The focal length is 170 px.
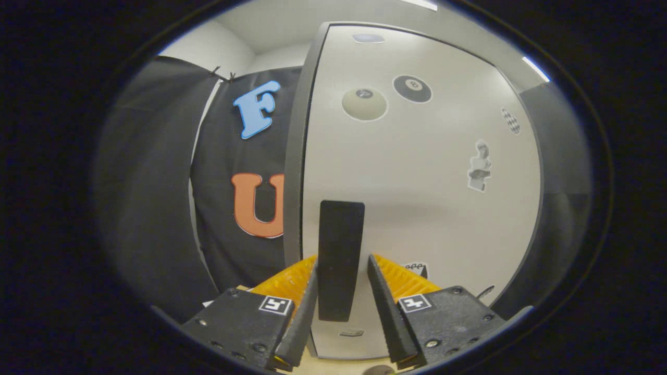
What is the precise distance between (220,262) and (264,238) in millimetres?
376

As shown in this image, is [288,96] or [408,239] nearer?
[408,239]

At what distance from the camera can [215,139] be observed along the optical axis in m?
0.679

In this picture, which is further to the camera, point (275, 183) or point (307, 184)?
point (275, 183)

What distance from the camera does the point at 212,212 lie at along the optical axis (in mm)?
669

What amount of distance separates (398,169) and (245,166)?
71.9cm

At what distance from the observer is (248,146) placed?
68.0 cm

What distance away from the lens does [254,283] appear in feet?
2.151

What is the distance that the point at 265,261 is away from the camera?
647 millimetres

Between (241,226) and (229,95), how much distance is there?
34.39 inches

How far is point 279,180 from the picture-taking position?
2.128 feet

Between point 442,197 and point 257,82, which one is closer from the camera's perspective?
point 442,197

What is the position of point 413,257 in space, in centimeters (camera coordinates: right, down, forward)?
(6.9, 6.7, 13.7)

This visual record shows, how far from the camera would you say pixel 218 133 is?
0.681 metres

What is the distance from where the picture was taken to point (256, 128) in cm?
68.4

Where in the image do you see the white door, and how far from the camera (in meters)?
(417, 182), 0.135 meters

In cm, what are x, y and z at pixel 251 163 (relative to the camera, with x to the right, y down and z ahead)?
(-38.2, -15.4, 67.2)

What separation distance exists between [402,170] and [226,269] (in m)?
0.967

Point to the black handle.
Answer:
[340,259]
